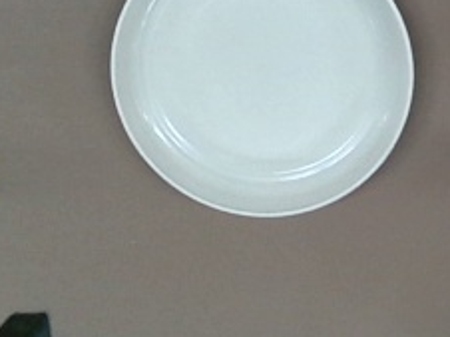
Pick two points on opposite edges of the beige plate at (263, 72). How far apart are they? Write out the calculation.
Physical size ≈ 20.2 cm
Opposite edges: (110, 70), (415, 70)
Size in the image = 415 - 110 = 305 px
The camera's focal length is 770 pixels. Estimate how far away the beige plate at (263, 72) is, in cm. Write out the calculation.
Distance = focal length * physical size / size in the image = 770 * 20.2 / 305 = 51.0 cm
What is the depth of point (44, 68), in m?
0.535
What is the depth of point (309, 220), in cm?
55.9
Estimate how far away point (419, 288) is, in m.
0.570
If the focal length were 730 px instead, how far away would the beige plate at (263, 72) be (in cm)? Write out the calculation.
Distance = focal length * physical size / size in the image = 730 * 20.2 / 305 = 48.3 cm
